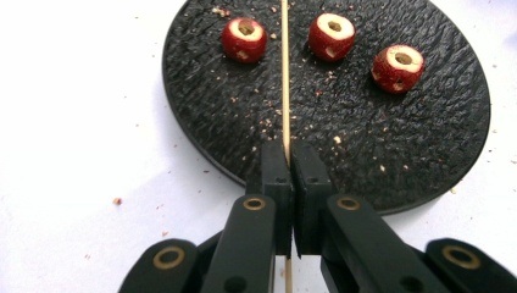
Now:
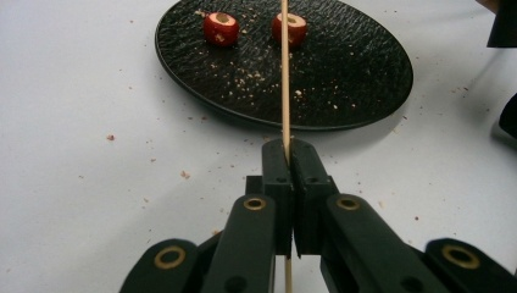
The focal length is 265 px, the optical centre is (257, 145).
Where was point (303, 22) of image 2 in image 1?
[350, 30]
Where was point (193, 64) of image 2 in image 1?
[209, 99]
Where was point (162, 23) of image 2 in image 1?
[171, 37]
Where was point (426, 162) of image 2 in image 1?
[486, 239]
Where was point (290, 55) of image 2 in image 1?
[330, 74]
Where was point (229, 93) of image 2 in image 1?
[252, 149]
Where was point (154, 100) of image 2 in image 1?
[164, 144]
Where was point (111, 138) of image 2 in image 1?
[118, 202]
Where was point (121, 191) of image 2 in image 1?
hidden
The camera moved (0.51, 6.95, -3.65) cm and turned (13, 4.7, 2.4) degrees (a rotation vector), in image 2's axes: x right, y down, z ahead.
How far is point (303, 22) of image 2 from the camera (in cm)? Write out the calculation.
Match in image 1: (350, 30)
Lens distortion: small
With the camera's turn undone = (350, 30) rotated by (-13, -4.7, -2.4) degrees = (318, 95)
Parallax in y = 95 − 22 = 73 px
Pixels from centre = 95 − 145 = -50 px
Depth = (focal length × move down − pixels from centre × move ahead) ÷ parallax = (265 × 6.95 − (-50) × (-3.65)) ÷ 73 = (1841.75 − 182.5) ÷ 73 = 1659.25 ÷ 73 = 22.7 cm
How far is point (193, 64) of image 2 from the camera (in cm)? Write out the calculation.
Match in image 1: (209, 99)
Lens distortion: small
With the camera's turn undone = (209, 99) rotated by (-13, -4.7, -2.4) degrees = (186, 162)
Parallax in y = 162 − 64 = 98 px
Pixels from centre = 162 − 145 = 17 px
Depth = (focal length × move down − pixels from centre × move ahead) ÷ parallax = (265 × 6.95 − 17 × (-3.65)) ÷ 98 = (1841.75 − (-62.05)) ÷ 98 = 1903.8 ÷ 98 = 19.4 cm
